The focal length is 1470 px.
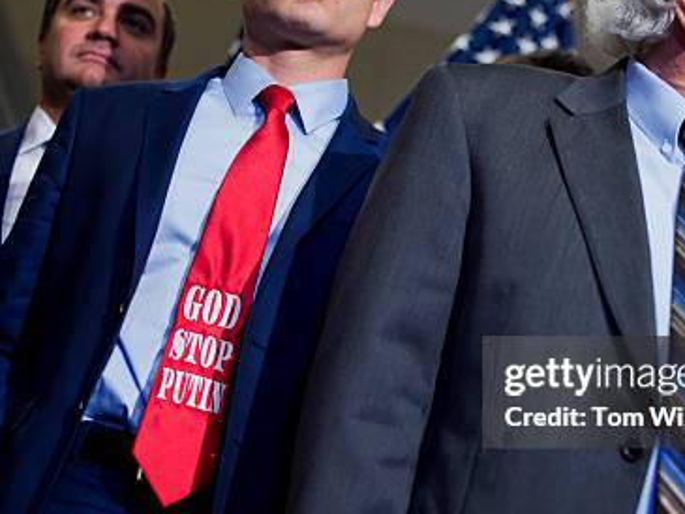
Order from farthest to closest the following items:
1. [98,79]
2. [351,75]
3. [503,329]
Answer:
[351,75] > [98,79] > [503,329]

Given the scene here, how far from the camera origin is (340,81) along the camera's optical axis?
2.04 metres

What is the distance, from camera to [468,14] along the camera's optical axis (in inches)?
259

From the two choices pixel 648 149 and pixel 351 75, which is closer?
pixel 648 149

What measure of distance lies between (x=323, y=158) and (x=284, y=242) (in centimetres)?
17

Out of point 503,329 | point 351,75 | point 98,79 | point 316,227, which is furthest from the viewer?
point 351,75

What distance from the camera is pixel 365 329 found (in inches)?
59.0

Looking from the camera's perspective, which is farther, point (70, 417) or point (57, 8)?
point (57, 8)

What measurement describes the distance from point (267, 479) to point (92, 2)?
1.66 meters

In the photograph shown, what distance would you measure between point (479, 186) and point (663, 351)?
0.27 meters

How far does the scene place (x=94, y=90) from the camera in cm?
201

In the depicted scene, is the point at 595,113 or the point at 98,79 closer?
the point at 595,113

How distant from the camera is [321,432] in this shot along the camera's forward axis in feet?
4.81

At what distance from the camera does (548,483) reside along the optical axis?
4.85 ft

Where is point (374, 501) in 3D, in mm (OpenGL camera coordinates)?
(31, -241, -1449)

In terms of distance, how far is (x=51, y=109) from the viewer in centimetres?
293

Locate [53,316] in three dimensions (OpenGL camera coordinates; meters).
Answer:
(-0.35, -0.07, -1.81)

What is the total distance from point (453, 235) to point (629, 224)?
19 cm

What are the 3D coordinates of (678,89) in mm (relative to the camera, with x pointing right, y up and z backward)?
(423, 212, -1848)

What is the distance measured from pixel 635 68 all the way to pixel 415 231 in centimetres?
45

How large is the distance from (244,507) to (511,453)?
0.35 m

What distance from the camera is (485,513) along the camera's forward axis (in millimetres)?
1471

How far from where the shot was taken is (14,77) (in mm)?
7573
